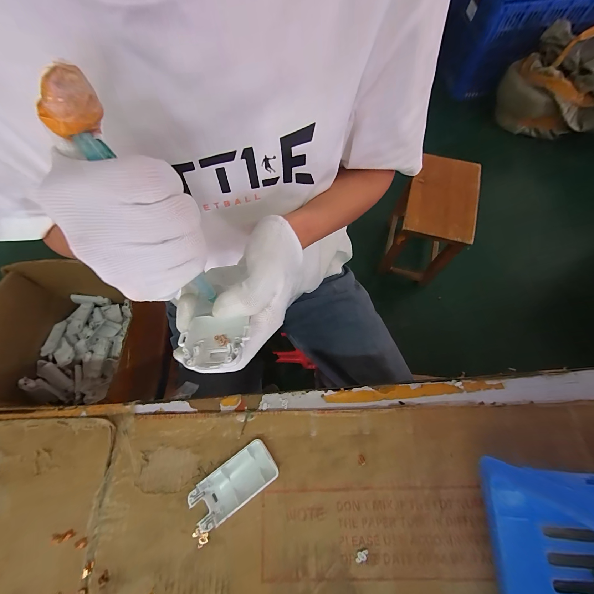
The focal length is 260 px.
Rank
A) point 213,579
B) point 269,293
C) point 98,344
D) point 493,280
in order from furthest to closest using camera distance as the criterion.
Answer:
point 493,280
point 98,344
point 213,579
point 269,293

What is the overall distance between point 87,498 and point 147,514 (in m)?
0.07

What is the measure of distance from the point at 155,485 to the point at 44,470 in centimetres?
13.4

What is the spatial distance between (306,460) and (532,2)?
1.77 m

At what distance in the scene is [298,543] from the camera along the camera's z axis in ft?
0.91

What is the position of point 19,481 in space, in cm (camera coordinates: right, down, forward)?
(-31.9, 21.2, 30.2)

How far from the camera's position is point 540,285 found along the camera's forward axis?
1290mm

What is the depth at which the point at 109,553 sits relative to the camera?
0.28m

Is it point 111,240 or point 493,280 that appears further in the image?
point 493,280

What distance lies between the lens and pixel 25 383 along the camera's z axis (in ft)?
1.92

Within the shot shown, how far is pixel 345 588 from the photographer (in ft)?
0.86

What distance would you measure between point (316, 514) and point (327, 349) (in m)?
0.27

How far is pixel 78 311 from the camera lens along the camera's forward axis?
0.73 meters

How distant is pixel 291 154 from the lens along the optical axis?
0.22m

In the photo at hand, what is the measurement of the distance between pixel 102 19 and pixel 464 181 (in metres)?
0.95

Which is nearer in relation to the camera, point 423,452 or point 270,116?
point 270,116

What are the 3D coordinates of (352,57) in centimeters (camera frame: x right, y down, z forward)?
(3.9, -16.7, 18.4)

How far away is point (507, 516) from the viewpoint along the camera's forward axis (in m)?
0.25

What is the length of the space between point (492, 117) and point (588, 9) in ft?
1.34

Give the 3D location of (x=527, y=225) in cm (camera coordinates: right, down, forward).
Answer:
(116.2, -35.9, 132.8)

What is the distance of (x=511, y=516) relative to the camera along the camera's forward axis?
25.0 cm

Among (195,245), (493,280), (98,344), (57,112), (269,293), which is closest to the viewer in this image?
(57,112)

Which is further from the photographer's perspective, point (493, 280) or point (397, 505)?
point (493, 280)
